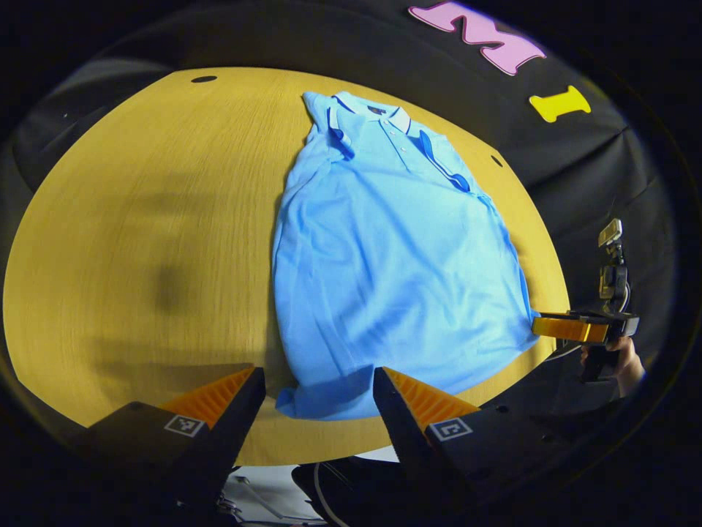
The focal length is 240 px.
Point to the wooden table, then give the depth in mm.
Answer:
[149, 219], 136 mm

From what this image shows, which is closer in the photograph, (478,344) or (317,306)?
(317,306)

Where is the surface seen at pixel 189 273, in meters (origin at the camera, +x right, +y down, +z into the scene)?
(-0.114, 0.007, 0.139)

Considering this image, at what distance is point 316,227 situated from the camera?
194mm

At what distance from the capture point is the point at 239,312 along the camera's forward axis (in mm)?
145

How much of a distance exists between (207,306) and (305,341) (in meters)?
0.073

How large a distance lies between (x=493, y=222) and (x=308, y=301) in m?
0.340

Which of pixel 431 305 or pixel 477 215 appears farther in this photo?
pixel 477 215

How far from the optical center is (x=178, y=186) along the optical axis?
158mm

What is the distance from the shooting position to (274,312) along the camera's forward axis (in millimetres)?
155

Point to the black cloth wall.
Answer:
(295, 36)

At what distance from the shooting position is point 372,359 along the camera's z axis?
0.533 ft

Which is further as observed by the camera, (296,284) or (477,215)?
(477,215)

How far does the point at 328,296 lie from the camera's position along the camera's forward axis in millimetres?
173

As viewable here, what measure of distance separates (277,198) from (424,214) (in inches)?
6.39

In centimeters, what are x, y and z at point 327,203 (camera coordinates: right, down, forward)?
(-2.1, -6.2, 20.9)

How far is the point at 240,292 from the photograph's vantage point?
0.151 meters

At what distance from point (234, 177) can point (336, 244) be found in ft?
0.392

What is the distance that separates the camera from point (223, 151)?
0.193m
